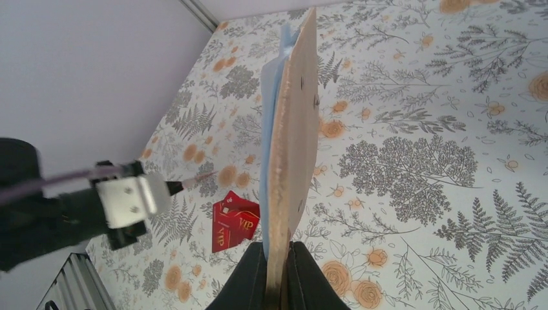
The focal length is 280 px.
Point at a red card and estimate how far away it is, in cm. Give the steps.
Location: (234, 210)
Opposite edges: (235, 245), (236, 195)
Span in the image = √((236 - 235)² + (245 - 195)²) = 50 px
Actual span ≈ 8.1 cm
Depth = focal length × actual span / span in the image = 280 × 8.1 / 50 = 45.4 cm
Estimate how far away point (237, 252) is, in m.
0.415
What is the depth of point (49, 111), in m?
0.603
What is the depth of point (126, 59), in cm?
68.4
